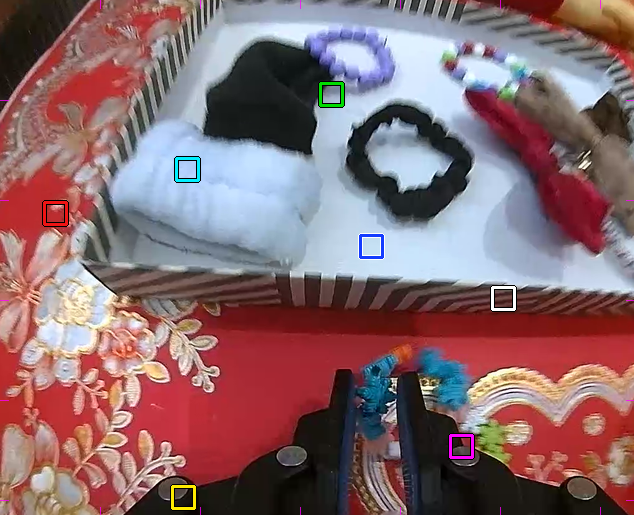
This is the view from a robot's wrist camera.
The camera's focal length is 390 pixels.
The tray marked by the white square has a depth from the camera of 13.3 cm.
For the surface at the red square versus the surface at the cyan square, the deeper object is the surface at the red square.
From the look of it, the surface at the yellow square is 6.3 cm from the camera.
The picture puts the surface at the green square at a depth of 21.4 cm.
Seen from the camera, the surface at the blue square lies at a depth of 17.0 cm.
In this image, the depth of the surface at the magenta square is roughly 7.3 cm.
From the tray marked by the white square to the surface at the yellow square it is 12.5 cm.
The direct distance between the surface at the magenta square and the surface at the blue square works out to 10.8 cm.
